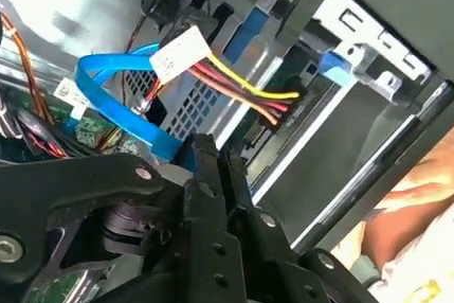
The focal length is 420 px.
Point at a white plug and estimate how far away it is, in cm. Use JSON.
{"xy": [186, 47], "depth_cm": 17.2}
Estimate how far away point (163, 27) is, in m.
0.268
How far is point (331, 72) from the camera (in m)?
0.178
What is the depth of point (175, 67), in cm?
17.6
